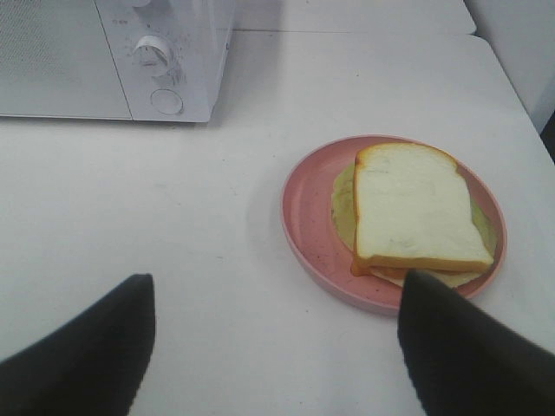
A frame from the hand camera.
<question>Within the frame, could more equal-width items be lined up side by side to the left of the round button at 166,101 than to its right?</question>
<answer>no</answer>
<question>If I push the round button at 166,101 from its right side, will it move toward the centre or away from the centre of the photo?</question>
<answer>away from the centre</answer>
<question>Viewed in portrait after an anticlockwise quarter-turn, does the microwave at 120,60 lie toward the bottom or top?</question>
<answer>bottom</answer>
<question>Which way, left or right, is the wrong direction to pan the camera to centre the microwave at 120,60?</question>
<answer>right</answer>
